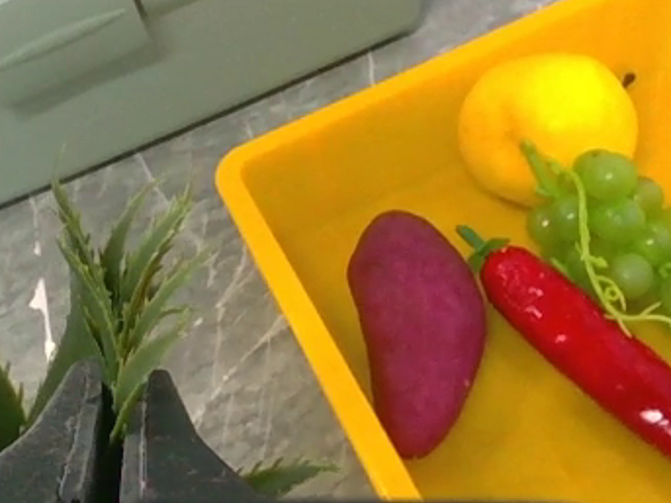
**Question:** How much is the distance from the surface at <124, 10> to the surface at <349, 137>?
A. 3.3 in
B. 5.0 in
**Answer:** B

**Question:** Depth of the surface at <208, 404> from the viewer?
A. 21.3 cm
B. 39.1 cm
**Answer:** B

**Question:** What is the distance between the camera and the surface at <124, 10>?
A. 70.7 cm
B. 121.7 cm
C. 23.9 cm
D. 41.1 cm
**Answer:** D

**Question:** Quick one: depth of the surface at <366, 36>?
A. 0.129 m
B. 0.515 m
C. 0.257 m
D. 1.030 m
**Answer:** B

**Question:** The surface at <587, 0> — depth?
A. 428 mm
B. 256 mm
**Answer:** A

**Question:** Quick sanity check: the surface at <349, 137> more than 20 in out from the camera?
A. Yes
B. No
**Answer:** B

